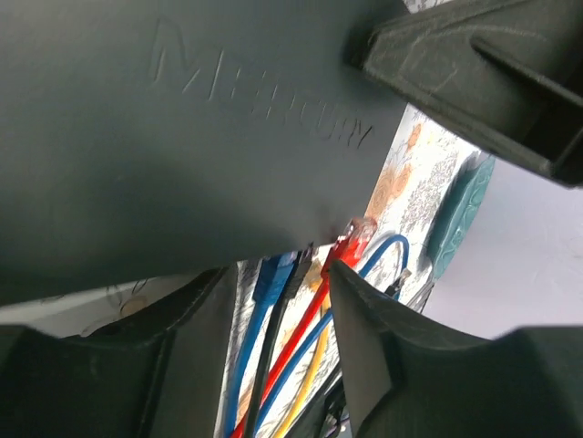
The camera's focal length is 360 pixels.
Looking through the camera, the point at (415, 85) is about 4.5 inches away.
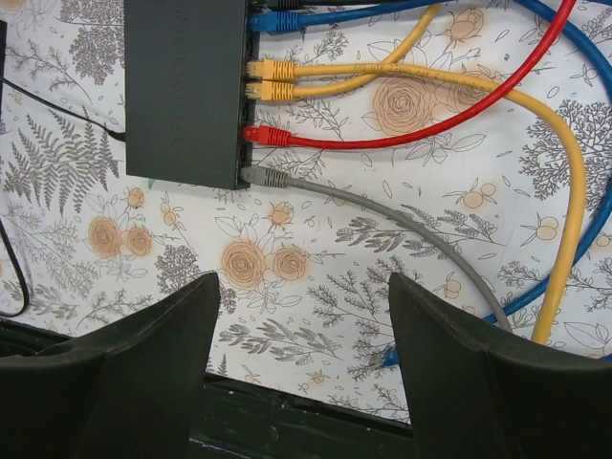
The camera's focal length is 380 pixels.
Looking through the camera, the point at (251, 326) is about 12.5 inches away.
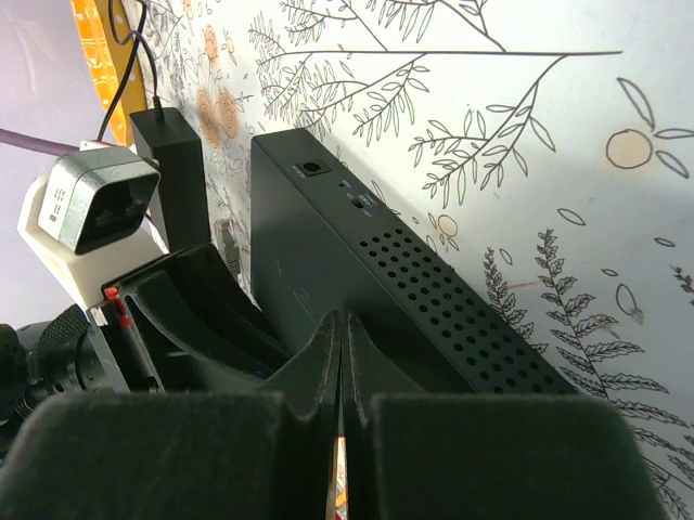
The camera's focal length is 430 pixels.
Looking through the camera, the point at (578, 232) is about 3.9 inches away.
